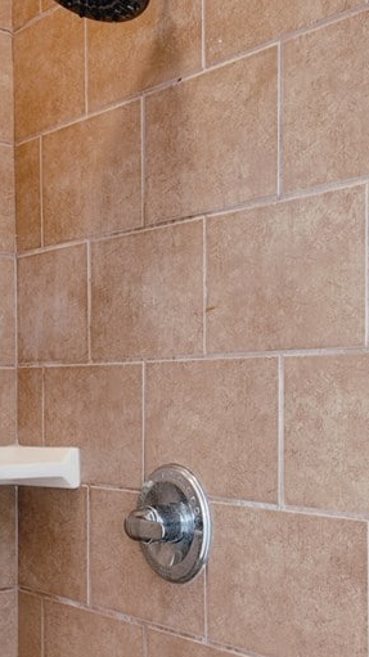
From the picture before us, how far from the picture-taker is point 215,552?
1.05 metres

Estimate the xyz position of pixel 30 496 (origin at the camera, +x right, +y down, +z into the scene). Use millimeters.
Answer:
(-235, 257, 1340)

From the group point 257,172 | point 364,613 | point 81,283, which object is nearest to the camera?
point 364,613

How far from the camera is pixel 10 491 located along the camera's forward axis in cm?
134

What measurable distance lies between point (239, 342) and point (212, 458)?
5.8 inches

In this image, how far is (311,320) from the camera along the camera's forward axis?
3.14ft

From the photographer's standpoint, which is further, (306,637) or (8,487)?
(8,487)

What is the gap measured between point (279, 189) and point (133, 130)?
291mm

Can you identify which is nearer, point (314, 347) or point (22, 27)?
point (314, 347)

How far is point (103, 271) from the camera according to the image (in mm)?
1240

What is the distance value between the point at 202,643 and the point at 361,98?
2.17 feet

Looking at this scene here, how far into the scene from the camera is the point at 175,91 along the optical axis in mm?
1149

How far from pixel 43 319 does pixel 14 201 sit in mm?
178

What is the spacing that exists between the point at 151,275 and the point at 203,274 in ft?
0.34

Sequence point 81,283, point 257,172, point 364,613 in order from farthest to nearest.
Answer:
point 81,283 > point 257,172 > point 364,613

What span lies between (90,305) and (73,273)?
0.19ft

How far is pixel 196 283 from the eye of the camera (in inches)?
43.5

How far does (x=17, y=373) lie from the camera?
1330 millimetres

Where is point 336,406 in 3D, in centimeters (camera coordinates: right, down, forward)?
(16, 8, 92)

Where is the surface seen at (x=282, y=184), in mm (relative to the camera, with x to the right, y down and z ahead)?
(111, -161, 1002)

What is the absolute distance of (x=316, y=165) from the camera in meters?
0.96

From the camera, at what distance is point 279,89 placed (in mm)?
1012

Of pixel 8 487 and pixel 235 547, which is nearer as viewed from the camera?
pixel 235 547
